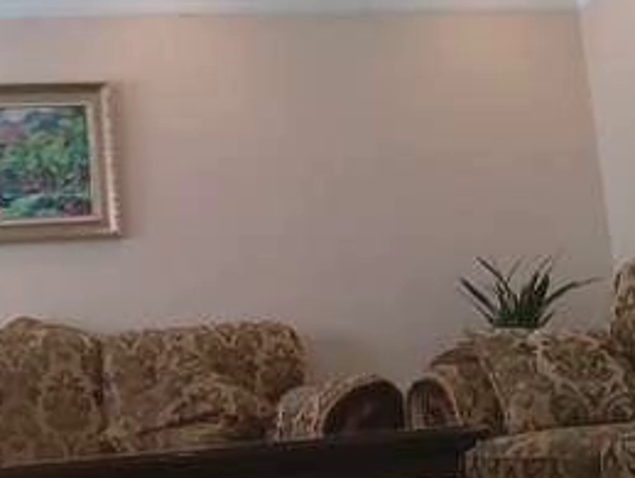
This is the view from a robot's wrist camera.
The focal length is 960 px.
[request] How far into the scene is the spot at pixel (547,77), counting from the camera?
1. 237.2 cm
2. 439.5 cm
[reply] 2. 439.5 cm
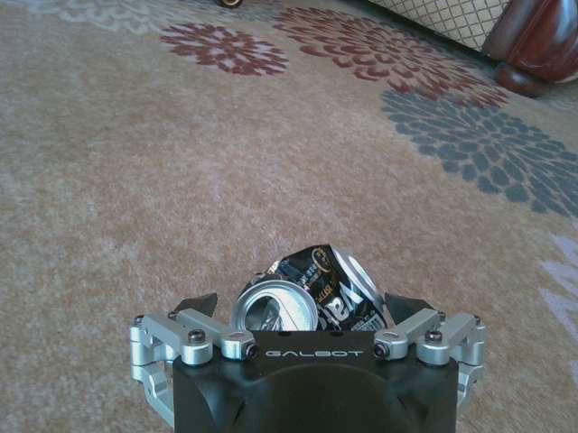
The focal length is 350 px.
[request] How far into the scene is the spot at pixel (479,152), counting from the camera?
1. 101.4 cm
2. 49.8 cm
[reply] 2. 49.8 cm
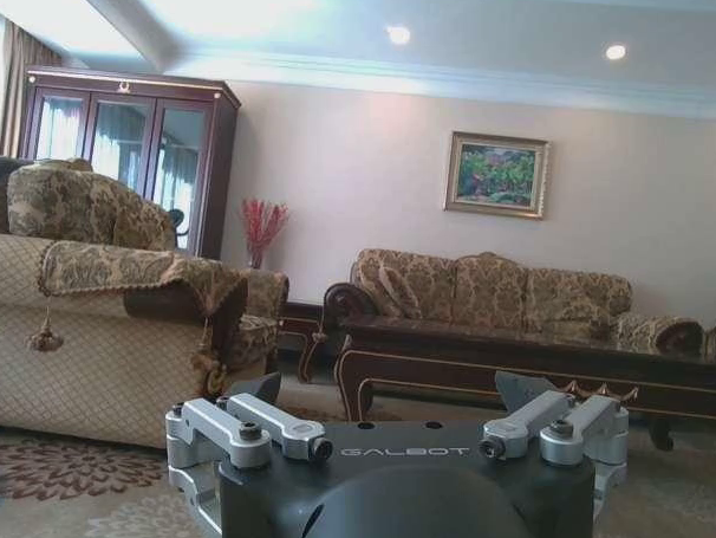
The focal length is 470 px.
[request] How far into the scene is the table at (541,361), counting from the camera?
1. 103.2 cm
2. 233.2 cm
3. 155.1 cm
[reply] 3. 155.1 cm
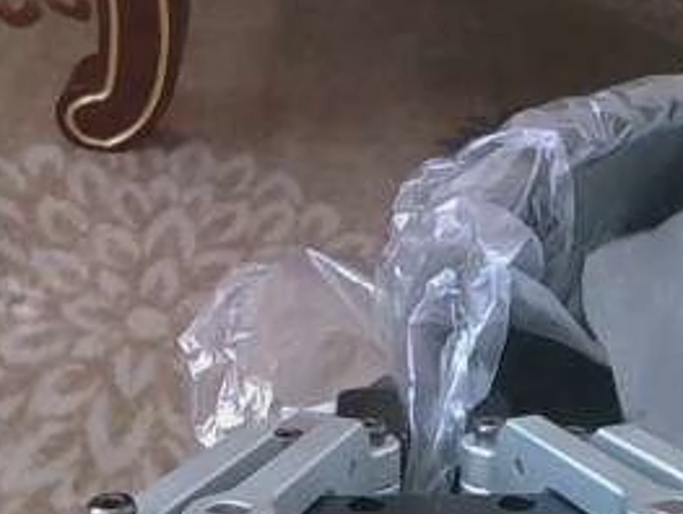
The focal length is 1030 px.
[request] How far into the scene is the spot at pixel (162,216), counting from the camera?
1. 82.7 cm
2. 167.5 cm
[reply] 1. 82.7 cm
